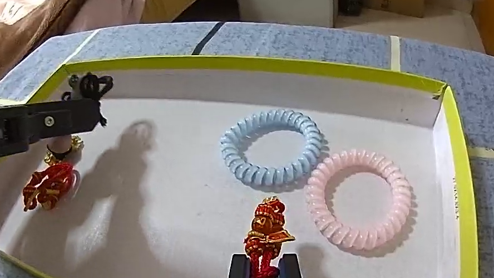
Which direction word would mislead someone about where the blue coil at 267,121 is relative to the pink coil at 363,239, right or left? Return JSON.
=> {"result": "right"}
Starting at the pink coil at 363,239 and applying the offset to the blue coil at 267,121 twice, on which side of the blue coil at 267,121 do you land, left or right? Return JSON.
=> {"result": "left"}
